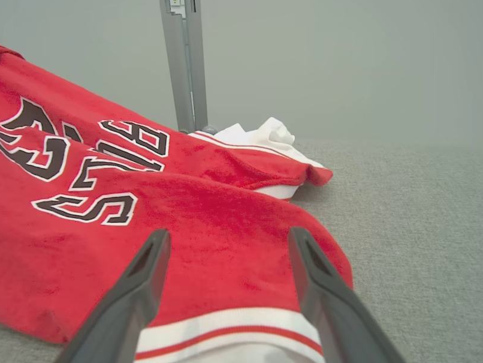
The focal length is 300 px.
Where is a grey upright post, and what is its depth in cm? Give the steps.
Position in the image: (186, 64)
Opposite edges: (169, 67), (203, 63)
Size in the image = sqrt((203 - 169)**2 + (67 - 63)**2) = 34 px
Real size ~ 5.7 cm
Distance from the camera = focal length * real size / size in the image = 300 * 5.7 / 34 = 50.3 cm
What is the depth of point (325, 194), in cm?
25.8
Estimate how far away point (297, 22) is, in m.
0.427
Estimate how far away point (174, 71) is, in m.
0.486
